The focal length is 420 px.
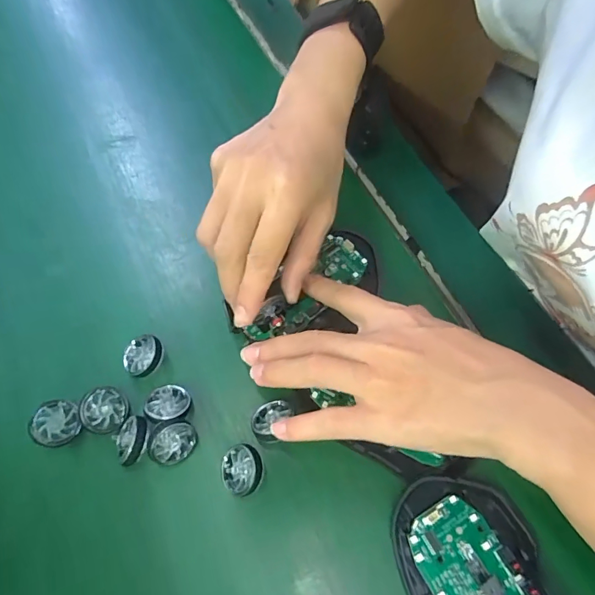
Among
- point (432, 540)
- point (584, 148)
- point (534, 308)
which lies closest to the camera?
point (584, 148)

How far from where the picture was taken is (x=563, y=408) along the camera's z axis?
188mm

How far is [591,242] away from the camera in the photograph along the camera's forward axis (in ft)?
0.682

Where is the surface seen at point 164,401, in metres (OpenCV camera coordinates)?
(-0.078, 0.061, 0.247)

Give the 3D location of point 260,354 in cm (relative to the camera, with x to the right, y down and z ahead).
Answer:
(-2.2, 3.4, 25.1)

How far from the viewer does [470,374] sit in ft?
0.655

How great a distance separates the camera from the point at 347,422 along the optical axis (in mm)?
208

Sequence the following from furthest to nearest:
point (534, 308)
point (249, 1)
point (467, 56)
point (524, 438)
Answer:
point (467, 56) → point (249, 1) → point (534, 308) → point (524, 438)

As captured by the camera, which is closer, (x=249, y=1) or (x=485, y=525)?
(x=485, y=525)

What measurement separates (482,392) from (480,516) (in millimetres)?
87

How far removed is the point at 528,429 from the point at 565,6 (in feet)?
0.737

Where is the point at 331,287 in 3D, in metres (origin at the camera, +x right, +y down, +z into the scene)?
(0.021, -0.006, 0.263)

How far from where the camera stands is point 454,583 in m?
0.219

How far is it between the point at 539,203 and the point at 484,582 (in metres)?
0.201

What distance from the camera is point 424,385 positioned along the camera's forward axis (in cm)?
20.3

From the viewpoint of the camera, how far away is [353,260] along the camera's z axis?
301 mm

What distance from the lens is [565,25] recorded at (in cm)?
22.9

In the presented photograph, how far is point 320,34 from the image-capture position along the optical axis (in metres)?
0.286

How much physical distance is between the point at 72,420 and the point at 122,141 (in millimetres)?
228

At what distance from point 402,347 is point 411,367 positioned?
0.011 m

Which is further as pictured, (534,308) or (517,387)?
(534,308)

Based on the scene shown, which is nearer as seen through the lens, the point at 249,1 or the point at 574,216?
the point at 574,216

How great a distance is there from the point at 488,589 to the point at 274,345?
0.551ft
